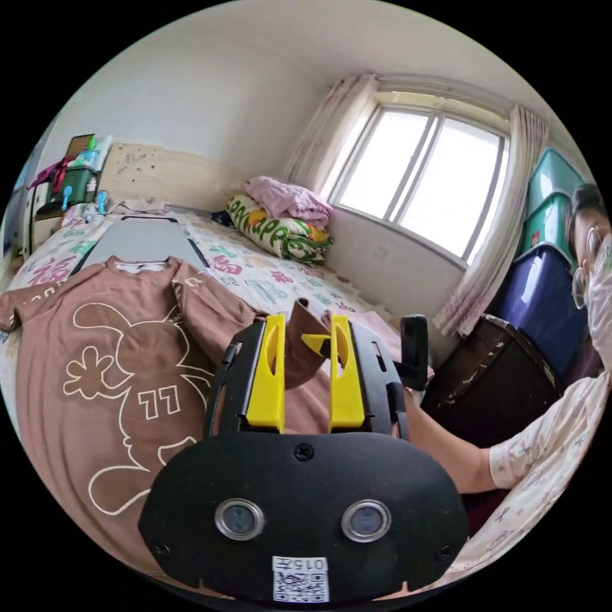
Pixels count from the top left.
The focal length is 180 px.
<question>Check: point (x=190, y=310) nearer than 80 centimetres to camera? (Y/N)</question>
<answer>Y</answer>
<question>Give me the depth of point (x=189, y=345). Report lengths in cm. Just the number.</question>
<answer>40.7</answer>
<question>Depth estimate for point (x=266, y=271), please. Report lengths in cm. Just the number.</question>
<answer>123.8</answer>
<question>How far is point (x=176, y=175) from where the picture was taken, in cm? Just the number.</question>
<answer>163.1</answer>
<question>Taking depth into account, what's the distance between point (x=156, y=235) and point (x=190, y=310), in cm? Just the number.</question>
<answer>98.5</answer>
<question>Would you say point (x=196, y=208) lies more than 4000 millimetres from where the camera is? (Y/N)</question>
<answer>N</answer>
